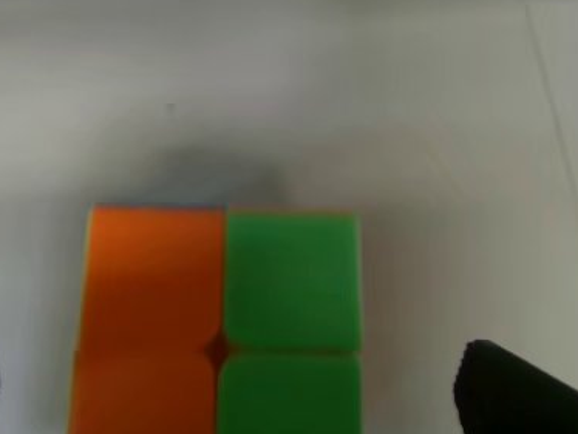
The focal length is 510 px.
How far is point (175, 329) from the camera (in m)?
0.11
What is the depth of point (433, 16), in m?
0.18
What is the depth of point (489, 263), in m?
0.17
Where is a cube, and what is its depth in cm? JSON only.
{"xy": [292, 252], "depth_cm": 11.7}
